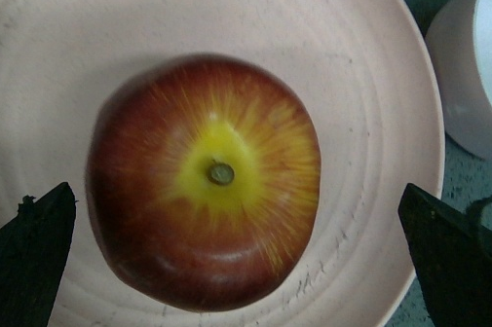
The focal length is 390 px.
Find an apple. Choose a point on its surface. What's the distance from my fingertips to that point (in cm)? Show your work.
Where the fingertips would meet: pixel (235, 197), depth ≈ 10.2 cm
Apple: pixel (204, 162), depth ≈ 10.4 cm
Ahead = object depth − fingertip depth = 10.4 − 10.2 = 0.2 cm
Right of the fingertips ≈ -0.8 cm
Down from the fingertips ≈ -0.9 cm
Straight-line distance = √(ahead² + right² + down²) = √(0.2² + (-0.8)² + (-0.9)²) = 1.2 cm
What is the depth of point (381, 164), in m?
0.187
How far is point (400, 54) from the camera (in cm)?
18.5
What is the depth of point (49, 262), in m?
0.086
